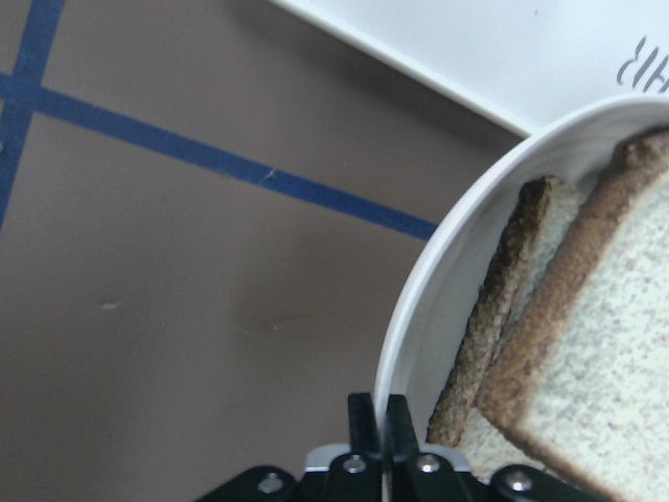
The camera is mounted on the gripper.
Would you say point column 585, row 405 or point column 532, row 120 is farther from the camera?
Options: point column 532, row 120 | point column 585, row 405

point column 532, row 120

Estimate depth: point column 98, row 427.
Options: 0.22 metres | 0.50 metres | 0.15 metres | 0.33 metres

0.22 metres

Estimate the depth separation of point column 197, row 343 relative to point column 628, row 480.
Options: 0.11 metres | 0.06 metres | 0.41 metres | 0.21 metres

0.06 metres

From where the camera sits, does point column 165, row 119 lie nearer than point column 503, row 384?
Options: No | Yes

No

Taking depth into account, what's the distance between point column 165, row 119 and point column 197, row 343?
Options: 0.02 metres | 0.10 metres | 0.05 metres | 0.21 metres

0.10 metres

